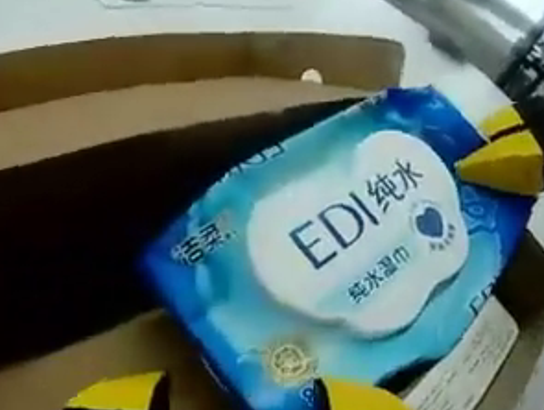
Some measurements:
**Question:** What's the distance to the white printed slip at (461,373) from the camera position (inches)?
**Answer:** 5.3 in

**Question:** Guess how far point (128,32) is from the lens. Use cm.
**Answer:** 34.8 cm

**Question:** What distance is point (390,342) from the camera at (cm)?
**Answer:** 13.3 cm

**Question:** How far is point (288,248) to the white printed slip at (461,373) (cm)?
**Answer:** 9.0 cm

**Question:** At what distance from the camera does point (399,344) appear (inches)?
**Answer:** 5.3 in

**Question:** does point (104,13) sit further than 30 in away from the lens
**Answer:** no

